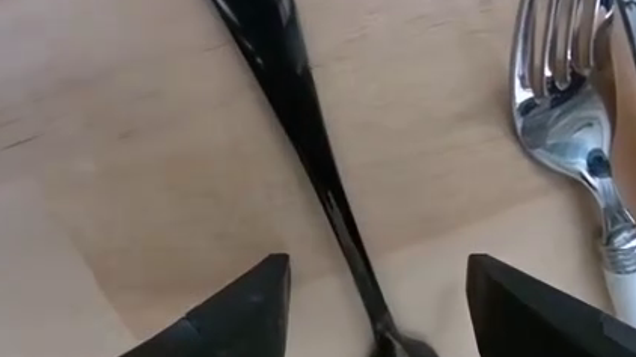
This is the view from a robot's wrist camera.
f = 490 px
Lining up the fingers on the white-handled fork at (594, 158) means moving them 4.7 centimeters right and 2.6 centimeters up.
Looking down the gripper's axis, the fingertips are behind the white-handled fork at (594, 158) by 0.8 centimeters.
